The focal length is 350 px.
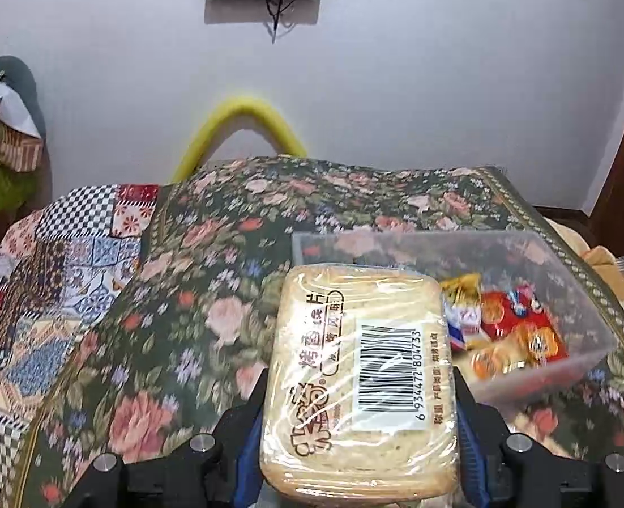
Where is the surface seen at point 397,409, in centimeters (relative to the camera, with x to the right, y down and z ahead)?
(2.2, 4.1, 8.3)

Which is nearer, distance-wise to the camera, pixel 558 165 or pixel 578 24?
pixel 578 24

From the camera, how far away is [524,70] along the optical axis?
1.25 metres

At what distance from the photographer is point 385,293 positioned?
0.11m

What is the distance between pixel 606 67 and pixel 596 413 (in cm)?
208.9

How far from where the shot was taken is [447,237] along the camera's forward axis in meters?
0.30

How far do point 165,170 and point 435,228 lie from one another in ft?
3.95

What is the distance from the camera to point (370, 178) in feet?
2.32

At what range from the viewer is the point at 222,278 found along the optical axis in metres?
0.34

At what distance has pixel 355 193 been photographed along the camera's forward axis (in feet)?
1.97

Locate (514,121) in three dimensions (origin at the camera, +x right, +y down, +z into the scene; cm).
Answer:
(97.3, -68.8, 142.7)

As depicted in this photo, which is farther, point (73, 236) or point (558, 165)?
point (558, 165)

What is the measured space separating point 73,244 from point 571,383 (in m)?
0.90

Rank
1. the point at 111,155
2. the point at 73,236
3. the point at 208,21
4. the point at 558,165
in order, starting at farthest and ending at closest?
the point at 558,165, the point at 111,155, the point at 208,21, the point at 73,236

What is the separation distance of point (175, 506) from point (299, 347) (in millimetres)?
58

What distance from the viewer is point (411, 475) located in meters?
0.07

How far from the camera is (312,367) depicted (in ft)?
0.31

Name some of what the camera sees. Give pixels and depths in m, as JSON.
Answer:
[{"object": "wrapped toast pack", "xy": [357, 363], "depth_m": 0.093}]
